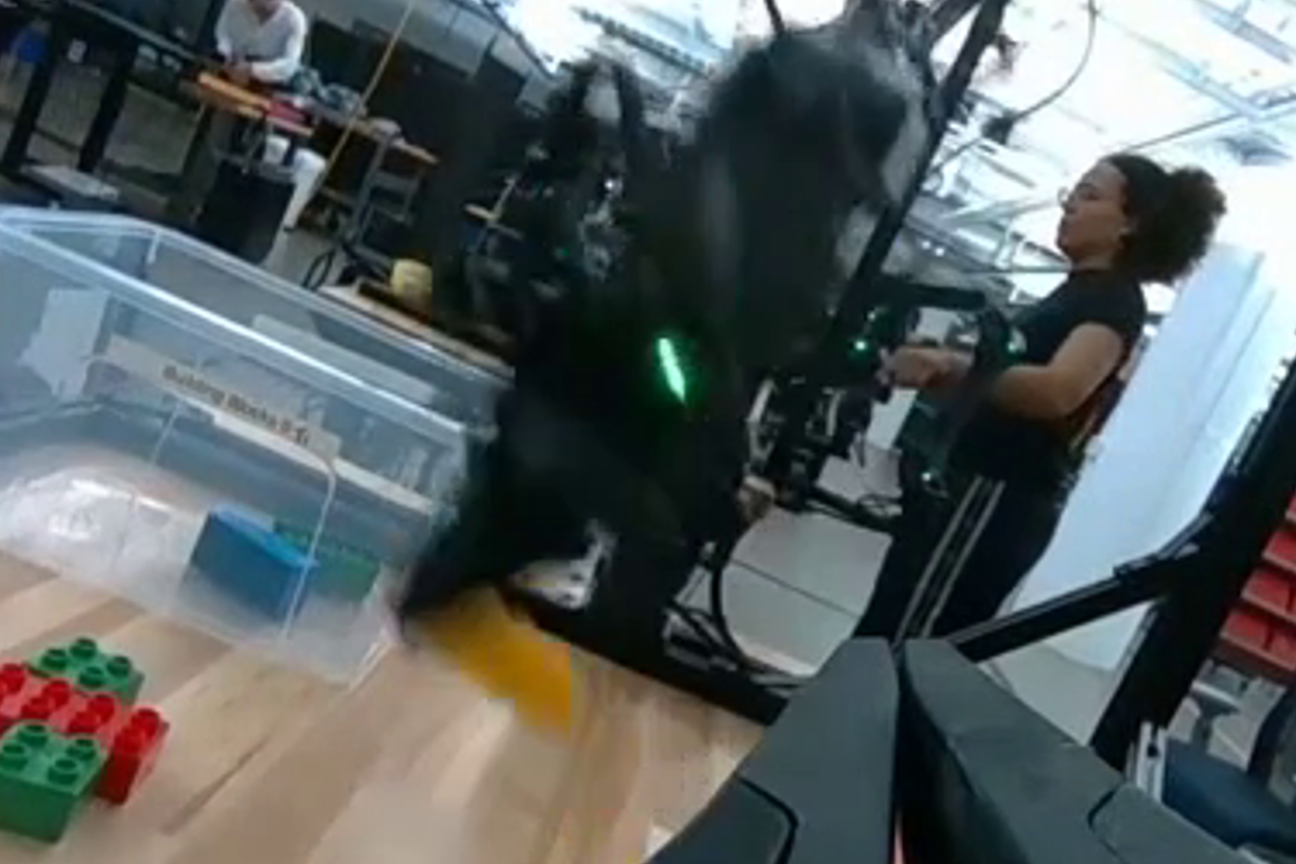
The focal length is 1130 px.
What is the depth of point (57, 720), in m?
0.40
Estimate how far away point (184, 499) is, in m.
0.53
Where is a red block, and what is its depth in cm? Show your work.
Pixel: (143, 730)
Opposite edges: (104, 795), (148, 709)
Size in pixels = sqrt((148 - 104)**2 + (795 - 709)**2) = 97 px
Real size ~ 3.4 cm
Depth = focal length * real size / size in pixels = 1130 * 3.4 / 97 = 39.6 cm
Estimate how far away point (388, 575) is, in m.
0.55
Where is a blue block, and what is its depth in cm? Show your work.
Pixel: (250, 561)
Opposite edges: (203, 532), (302, 595)
Size in pixels = sqrt((302 - 203)**2 + (595 - 532)**2) = 117 px
Real size ~ 5.4 cm
Depth = focal length * real size / size in pixels = 1130 * 5.4 / 117 = 52.2 cm
